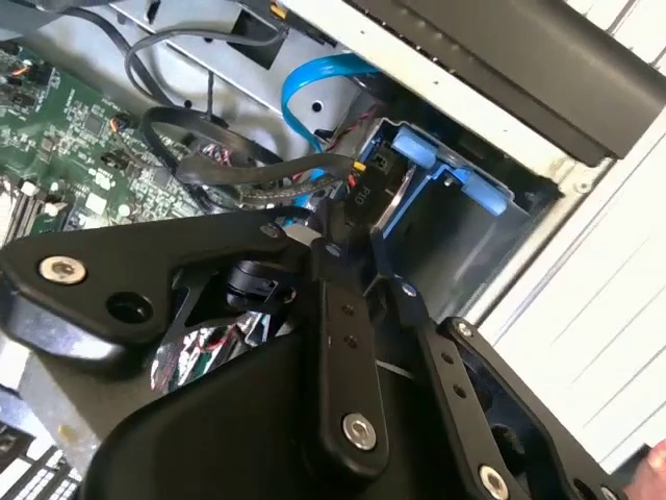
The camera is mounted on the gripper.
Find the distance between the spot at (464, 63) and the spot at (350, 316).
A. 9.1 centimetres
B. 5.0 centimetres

A

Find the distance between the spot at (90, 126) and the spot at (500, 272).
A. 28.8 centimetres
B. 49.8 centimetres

A

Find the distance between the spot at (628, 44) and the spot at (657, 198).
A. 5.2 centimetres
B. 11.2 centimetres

B

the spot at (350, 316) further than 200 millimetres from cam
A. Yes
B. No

B

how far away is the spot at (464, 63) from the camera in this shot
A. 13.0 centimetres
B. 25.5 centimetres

A

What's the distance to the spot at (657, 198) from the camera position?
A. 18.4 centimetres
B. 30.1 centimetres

B

